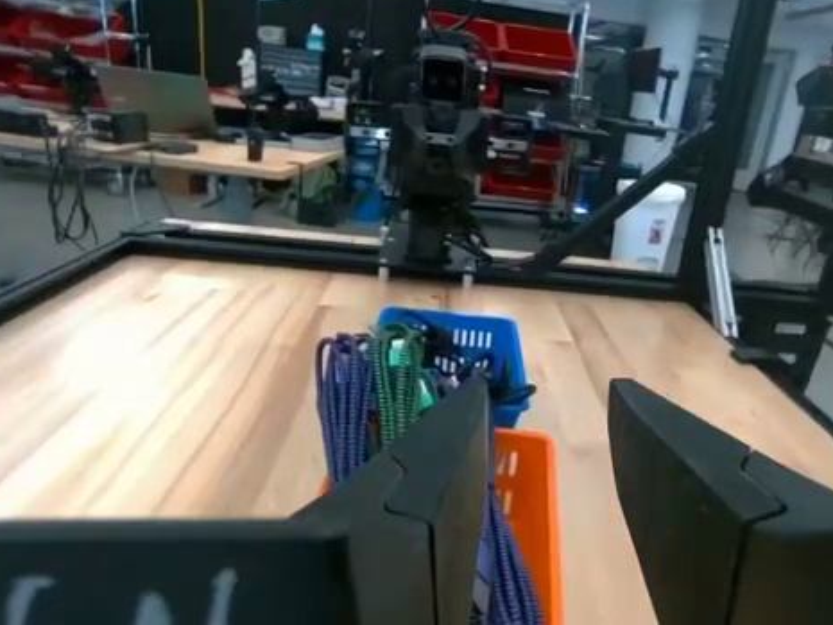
Input: What's the z-distance of the blue basket at x=480, y=332 from the camera?
A) 65.9in
B) 36.1in
C) 19.8in
D) 10.9in
Output: C)
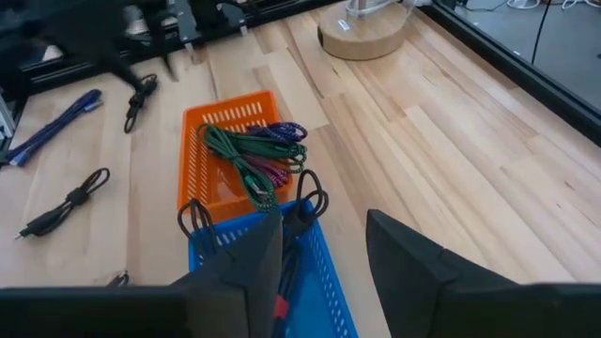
Input: What's the z-distance of the orange basket at x=209, y=183 from the camera?
A) 43.5in
B) 8.2in
C) 24.9in
D) 14.3in
Output: D)
